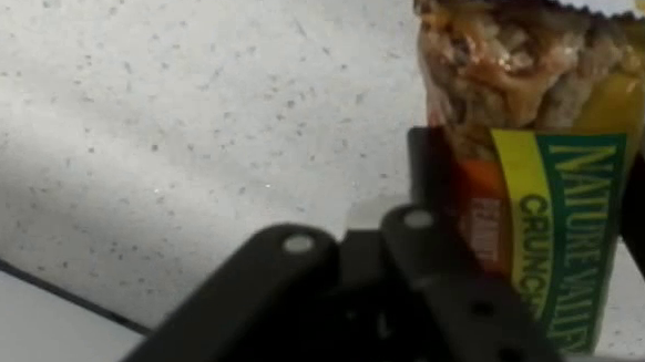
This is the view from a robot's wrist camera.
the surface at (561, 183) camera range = 14.5 cm
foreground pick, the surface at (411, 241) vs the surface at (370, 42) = The surface at (411, 241)
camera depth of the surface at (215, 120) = 28.4 cm
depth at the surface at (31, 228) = 34.1 cm
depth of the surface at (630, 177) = 15.2 cm
